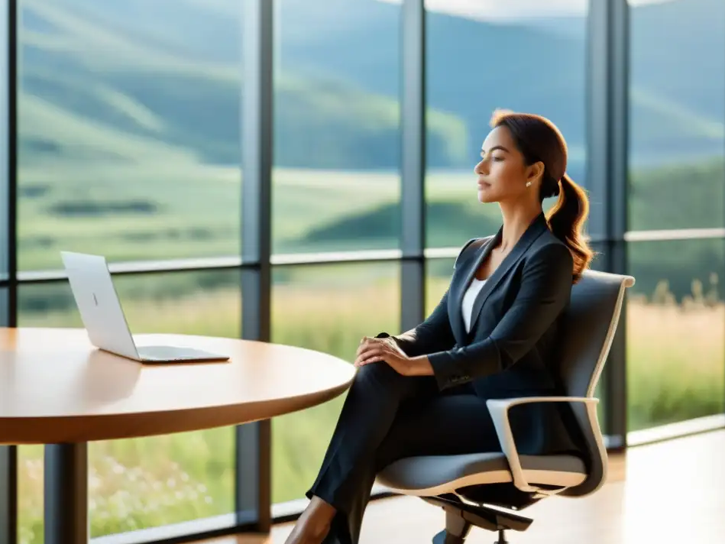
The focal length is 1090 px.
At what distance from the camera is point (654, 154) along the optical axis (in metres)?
6.10

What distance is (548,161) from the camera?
3.13 meters

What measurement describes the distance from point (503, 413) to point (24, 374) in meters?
1.20

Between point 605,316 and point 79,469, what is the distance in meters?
1.46

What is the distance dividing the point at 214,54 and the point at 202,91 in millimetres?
419

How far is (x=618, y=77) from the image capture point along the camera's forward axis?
5423mm

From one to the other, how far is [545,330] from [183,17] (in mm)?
3759

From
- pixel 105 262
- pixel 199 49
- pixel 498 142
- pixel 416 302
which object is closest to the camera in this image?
pixel 105 262

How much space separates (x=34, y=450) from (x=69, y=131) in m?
1.61

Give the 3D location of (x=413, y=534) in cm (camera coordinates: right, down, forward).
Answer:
(20, 101, 419)

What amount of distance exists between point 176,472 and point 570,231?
2.20 metres

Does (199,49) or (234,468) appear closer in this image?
(234,468)

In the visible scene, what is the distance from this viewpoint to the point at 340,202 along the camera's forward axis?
6.20m

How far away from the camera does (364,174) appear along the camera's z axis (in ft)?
21.0

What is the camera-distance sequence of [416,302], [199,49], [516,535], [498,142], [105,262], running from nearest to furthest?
1. [105,262]
2. [498,142]
3. [516,535]
4. [416,302]
5. [199,49]

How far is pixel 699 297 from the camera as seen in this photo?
6108mm

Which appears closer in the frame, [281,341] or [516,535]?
[516,535]

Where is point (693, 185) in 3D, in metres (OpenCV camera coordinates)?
(1.88, -0.49, 6.17)

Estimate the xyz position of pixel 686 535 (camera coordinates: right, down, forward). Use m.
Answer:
(1.23, 1.00, 4.11)

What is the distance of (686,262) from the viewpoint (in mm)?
5999

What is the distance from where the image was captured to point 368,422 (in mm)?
2837

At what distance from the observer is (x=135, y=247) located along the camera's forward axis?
5.42 meters

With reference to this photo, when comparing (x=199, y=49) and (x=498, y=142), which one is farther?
(x=199, y=49)
